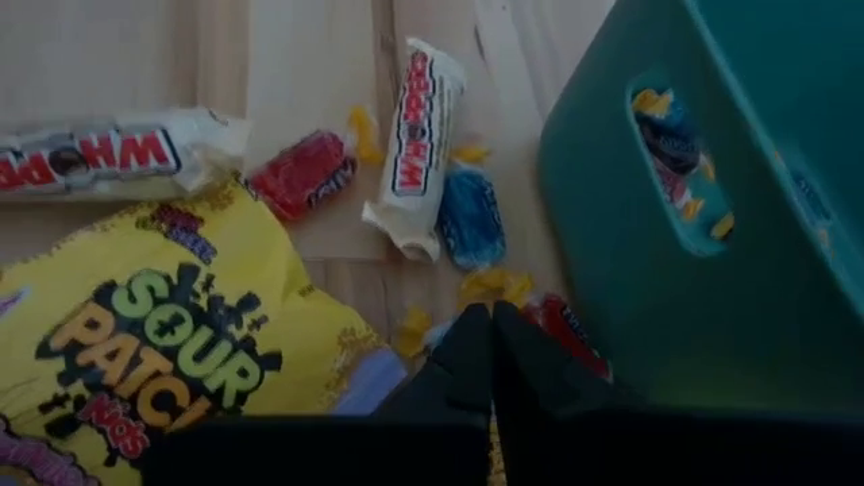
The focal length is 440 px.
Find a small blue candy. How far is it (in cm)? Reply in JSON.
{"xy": [469, 218], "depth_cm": 13.7}
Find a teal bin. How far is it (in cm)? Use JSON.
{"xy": [721, 317], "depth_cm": 9.5}
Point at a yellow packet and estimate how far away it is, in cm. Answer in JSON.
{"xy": [172, 328], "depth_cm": 9.2}
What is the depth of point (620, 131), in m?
0.117
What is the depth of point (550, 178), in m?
0.155
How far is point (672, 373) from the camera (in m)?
0.113
